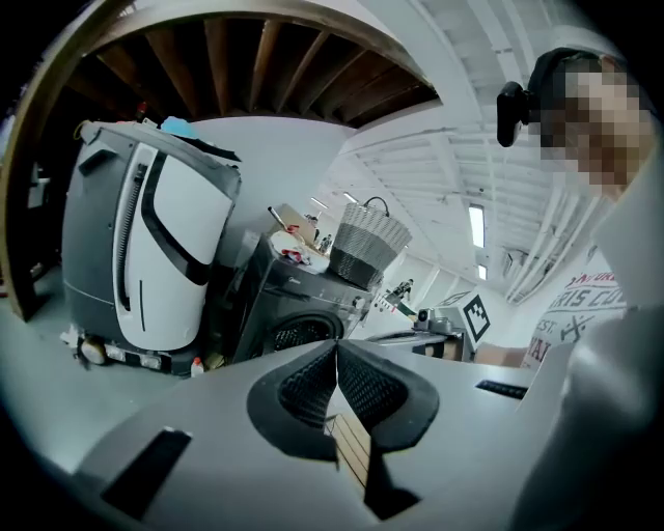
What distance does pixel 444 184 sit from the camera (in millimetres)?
1899

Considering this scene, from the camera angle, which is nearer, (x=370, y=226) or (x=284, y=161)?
(x=370, y=226)

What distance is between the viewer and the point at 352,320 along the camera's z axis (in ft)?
2.742

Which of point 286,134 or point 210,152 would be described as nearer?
point 210,152

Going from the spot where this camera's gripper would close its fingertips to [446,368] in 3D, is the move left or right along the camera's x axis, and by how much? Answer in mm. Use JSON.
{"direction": "right", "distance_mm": 42}

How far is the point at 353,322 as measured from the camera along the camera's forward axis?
2.776 ft

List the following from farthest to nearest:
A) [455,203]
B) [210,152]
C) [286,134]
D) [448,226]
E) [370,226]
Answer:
[448,226]
[455,203]
[286,134]
[370,226]
[210,152]

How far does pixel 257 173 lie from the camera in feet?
4.811

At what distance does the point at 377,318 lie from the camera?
11.397 ft

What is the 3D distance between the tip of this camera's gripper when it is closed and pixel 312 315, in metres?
0.607

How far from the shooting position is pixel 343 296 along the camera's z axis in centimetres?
73.2

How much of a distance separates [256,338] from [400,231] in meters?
0.859

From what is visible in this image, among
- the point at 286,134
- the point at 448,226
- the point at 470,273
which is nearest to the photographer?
the point at 286,134

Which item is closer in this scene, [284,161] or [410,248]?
[284,161]

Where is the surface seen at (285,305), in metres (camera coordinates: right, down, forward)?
(-0.189, 0.169, 0.601)

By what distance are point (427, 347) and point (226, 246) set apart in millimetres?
1997

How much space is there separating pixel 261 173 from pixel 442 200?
93.91 inches

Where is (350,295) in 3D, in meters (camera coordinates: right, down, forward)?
(0.084, 0.156, 0.753)

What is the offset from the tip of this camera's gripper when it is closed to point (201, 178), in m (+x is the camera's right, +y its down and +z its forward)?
(-0.429, -0.325, 0.269)

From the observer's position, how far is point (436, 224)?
3.108 meters

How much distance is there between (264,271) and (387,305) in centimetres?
344.8

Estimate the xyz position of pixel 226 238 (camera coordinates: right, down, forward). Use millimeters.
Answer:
(-1207, -288, 1569)

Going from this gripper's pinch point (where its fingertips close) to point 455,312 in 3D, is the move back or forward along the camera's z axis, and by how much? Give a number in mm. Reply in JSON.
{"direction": "forward", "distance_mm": 55}

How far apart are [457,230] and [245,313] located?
3748mm

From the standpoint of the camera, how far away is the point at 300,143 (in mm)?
1523

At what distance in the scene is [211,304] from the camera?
3.678 feet

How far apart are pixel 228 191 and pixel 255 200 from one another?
1.251m
